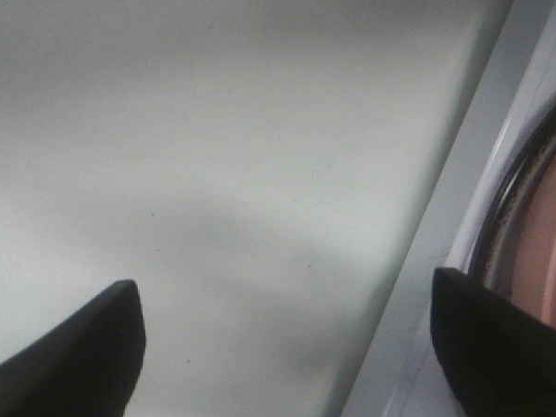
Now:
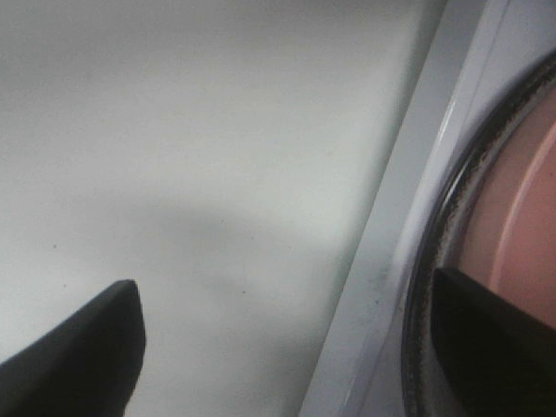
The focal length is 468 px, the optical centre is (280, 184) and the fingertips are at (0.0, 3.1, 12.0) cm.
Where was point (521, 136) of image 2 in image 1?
out of view
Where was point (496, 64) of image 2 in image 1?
out of view
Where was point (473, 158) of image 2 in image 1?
[533, 153]
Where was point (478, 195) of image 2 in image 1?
[532, 196]
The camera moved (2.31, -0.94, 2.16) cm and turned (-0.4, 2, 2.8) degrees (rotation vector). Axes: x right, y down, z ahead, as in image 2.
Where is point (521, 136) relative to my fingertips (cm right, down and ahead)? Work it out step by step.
In image 1: out of view, so can't triangulate
Depth ≈ 14.6 cm
Right of the camera = (x − centre x) × depth ÷ focal length = (521 − 280) × 14.6 ÷ 468 = 7.5 cm
Down from the camera = (y − centre y) × depth ÷ focal length = (136 − 184) × 14.6 ÷ 468 = -1.5 cm
Offset = (right, down, depth) − fingertips = (7.5, -1.5, 14.6) − (0.0, 3.1, 12.0) = (7.5, -4.6, 2.6) cm
Between the fingers? no
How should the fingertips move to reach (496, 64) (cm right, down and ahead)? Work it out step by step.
In image 1: out of view, so can't triangulate
Depth ≈ 17.0 cm
Right of the camera ≈ 7.7 cm
Down from the camera ≈ -4.3 cm
Offset = (right, down, depth) − fingertips = (7.7, -4.3, 17.0) − (0.0, 3.1, 12.0) = (7.7, -7.4, 5.0) cm
Between the fingers? no
